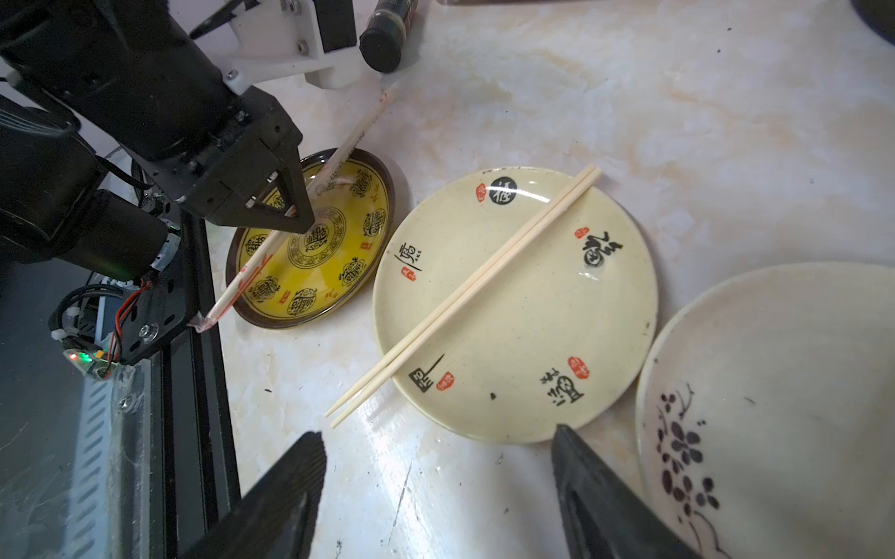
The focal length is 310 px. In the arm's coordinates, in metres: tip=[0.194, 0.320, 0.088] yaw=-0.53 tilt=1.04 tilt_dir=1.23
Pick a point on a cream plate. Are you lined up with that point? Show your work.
Cream plate: at (533, 362)
Going straight down, the gripper lands at: (483, 457)
Offset right in the picture ~ 0.030 m
Offset up in the picture ~ 0.041 m
Picture right, in the arm's axes = (cos(yaw), sin(yaw)) = (cos(-0.53), sin(-0.53)) = (0.863, -0.506)
Picture up, in the arm's axes = (-sin(yaw), cos(yaw)) = (0.506, 0.863)
Move = offset right * picture right + offset up * picture up = 0.030 * (0.863, -0.506) + 0.041 * (0.506, 0.863) = (0.047, 0.020) m
Goal = tip + move = (0.194, 0.320) + (0.047, 0.020) = (0.241, 0.340) m
Length of the move = sqrt(0.047**2 + 0.020**2) = 0.051 m
Lined up (within 0.02 m)? 0.051 >= 0.02, so no
